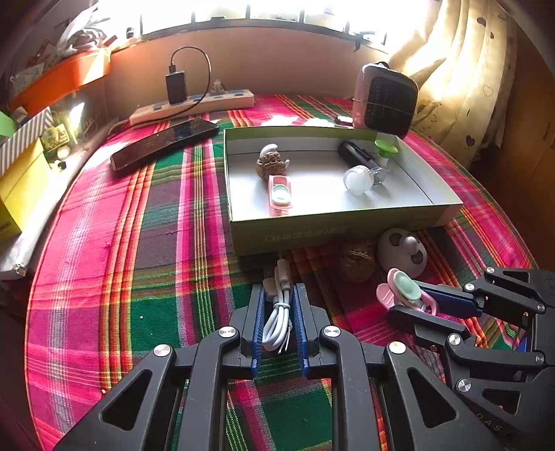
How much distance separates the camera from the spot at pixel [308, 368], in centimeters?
Around 6.5 cm.
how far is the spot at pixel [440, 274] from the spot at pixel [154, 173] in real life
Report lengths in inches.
Around 12.5 in.
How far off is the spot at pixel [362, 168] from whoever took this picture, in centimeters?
Around 19.1 cm.
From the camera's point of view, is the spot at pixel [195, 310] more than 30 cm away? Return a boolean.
False
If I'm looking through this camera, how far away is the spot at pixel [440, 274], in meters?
Around 0.152 m.
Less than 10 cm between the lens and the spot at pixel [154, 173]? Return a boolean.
False
